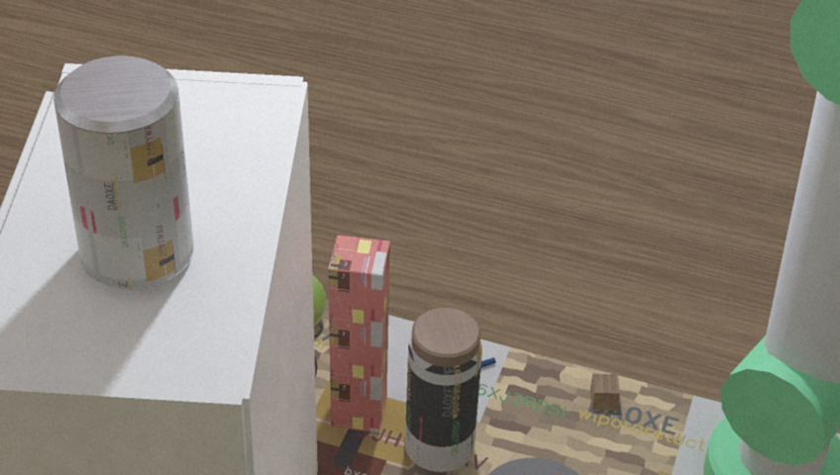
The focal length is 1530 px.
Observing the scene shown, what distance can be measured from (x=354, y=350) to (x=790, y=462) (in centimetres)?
36.2

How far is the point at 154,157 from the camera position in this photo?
81.8cm

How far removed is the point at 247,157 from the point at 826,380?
1.622ft

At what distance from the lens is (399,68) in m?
2.748

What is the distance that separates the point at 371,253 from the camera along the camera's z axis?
122.6cm

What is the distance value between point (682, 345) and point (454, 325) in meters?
1.095

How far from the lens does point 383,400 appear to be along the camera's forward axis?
52.71 inches

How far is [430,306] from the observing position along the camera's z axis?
2.308m

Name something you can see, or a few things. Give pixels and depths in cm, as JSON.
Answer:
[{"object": "box", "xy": [359, 332], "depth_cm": 125.5}, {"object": "cube", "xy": [604, 392], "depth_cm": 135.0}]

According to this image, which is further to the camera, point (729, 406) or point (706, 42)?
point (706, 42)

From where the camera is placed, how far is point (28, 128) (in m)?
2.594

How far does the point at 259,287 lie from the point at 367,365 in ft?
1.341

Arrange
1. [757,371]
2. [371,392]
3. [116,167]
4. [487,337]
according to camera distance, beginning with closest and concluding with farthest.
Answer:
[116,167] < [757,371] < [371,392] < [487,337]

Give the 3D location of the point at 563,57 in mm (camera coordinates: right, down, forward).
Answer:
(260, -326, 2787)

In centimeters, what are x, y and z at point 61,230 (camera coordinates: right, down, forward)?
(-21.3, -0.4, 91.4)

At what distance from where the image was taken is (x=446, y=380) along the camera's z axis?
122.3cm

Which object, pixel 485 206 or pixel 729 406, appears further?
pixel 485 206

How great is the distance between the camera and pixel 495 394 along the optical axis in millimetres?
1375
